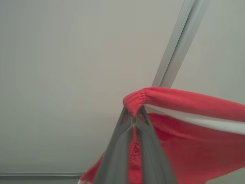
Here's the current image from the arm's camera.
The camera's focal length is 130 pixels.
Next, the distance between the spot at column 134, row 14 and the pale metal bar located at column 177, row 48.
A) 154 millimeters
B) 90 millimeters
A)
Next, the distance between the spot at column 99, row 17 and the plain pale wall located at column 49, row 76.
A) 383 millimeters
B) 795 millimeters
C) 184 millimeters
C)
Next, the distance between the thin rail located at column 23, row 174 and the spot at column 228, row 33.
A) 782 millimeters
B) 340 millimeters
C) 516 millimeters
A)
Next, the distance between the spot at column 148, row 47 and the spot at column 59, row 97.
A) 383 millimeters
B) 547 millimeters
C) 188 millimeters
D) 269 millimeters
D)
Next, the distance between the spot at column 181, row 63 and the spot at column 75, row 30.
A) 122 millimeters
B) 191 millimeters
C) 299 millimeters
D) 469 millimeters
C)
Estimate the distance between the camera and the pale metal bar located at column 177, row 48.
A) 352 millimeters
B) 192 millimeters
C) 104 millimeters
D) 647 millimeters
A)
